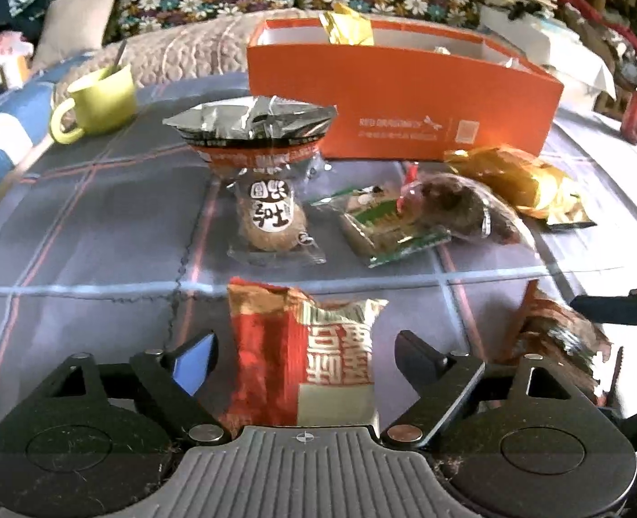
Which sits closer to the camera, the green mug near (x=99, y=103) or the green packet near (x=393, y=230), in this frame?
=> green packet
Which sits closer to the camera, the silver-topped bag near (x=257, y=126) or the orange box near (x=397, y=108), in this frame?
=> silver-topped bag
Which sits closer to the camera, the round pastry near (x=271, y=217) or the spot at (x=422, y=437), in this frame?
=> spot at (x=422, y=437)
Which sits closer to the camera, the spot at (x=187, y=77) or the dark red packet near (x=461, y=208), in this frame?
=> dark red packet near (x=461, y=208)
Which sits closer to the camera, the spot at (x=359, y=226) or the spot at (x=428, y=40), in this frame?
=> spot at (x=359, y=226)
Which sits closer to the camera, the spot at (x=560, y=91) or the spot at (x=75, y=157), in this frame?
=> spot at (x=560, y=91)
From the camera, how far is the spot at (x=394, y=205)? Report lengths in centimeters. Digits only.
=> 21
